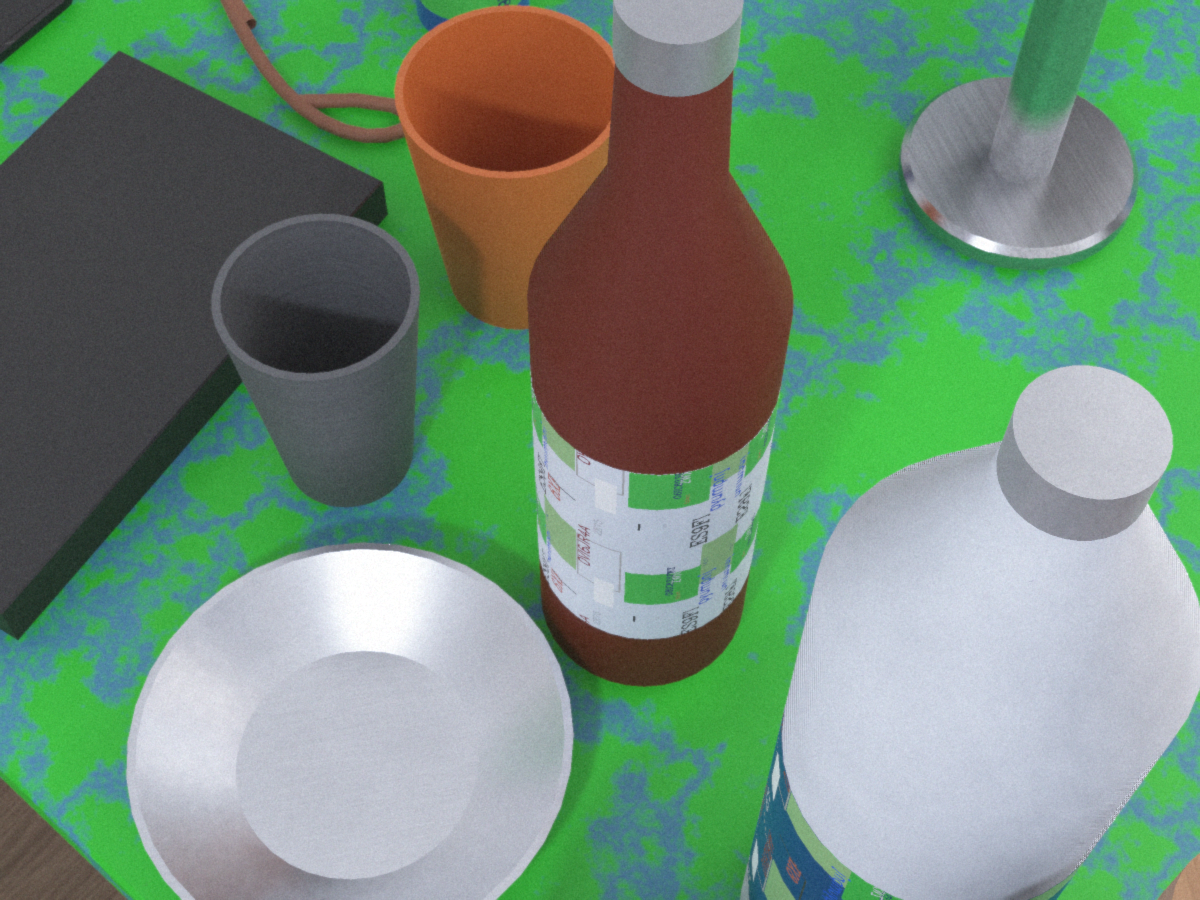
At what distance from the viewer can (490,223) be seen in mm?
656

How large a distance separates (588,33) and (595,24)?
15.9 cm

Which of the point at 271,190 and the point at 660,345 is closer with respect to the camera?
the point at 660,345

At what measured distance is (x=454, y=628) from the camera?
0.64m

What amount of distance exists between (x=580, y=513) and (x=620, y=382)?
0.08 metres

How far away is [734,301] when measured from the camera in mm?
475

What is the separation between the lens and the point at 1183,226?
29.88 inches

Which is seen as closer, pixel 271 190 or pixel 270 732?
pixel 270 732

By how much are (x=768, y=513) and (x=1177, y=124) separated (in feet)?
0.91

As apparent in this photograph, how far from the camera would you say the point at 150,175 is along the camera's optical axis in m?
0.74

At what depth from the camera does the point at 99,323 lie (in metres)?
0.70

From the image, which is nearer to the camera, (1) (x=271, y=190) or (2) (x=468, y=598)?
(2) (x=468, y=598)

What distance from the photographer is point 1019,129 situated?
0.73m

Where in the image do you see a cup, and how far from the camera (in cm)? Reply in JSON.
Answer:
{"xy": [504, 121], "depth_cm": 71.3}

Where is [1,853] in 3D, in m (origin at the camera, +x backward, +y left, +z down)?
(-1.433, 0.482, 0.325)

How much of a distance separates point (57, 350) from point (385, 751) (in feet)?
0.69

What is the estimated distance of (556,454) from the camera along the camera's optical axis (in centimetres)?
53.6

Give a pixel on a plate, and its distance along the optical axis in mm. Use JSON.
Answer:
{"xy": [351, 734], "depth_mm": 631}

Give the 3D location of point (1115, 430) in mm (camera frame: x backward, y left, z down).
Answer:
(-336, -97, -4)
